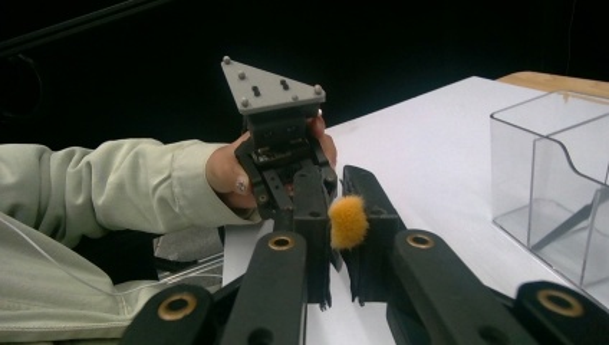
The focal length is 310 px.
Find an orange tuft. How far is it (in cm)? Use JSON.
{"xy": [348, 220], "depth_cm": 7.6}
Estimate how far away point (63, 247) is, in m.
0.331
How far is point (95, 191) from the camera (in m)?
0.374
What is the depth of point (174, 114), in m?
0.854
